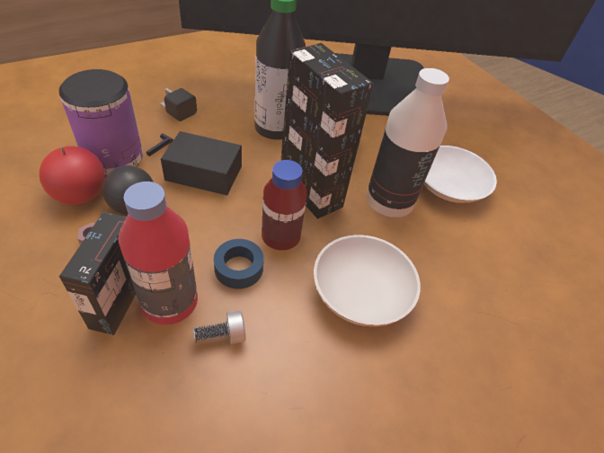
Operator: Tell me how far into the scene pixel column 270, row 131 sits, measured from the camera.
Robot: Approximately 63.2 cm.
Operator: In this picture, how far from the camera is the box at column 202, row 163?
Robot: The depth is 54.0 cm.
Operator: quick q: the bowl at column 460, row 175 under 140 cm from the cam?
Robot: yes
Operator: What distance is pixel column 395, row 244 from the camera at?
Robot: The depth is 53.6 cm.
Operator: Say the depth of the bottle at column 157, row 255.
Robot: Estimated at 35.7 cm.
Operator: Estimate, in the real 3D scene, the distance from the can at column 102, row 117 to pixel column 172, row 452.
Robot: It comes to 35.4 cm.
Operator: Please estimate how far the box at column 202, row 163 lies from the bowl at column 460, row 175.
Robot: Around 35.2 cm.
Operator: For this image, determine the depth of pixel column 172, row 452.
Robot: The depth is 36.5 cm.
